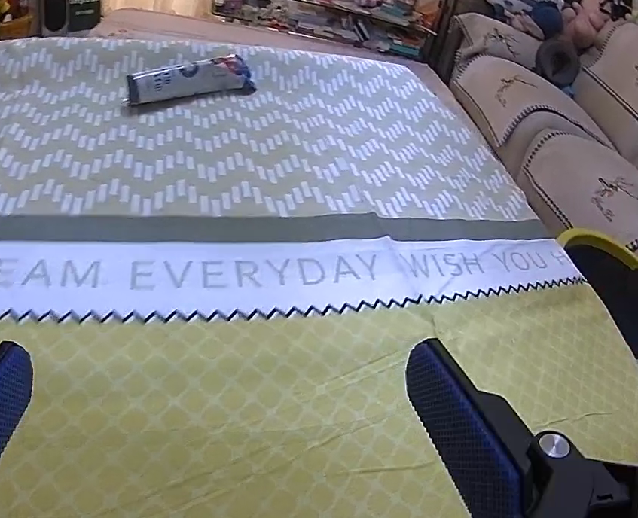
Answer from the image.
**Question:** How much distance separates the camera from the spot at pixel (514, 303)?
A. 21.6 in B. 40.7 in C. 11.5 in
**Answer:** C

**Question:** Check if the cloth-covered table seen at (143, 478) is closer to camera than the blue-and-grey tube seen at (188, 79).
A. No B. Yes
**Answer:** B

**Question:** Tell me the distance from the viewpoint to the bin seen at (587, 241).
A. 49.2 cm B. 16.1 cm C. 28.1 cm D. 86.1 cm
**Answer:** A

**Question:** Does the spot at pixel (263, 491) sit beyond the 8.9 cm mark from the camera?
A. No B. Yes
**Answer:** B

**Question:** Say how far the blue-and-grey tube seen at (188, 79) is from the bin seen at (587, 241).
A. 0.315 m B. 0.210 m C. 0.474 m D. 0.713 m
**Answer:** C

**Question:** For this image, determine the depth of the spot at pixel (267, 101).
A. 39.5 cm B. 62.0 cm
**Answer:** A

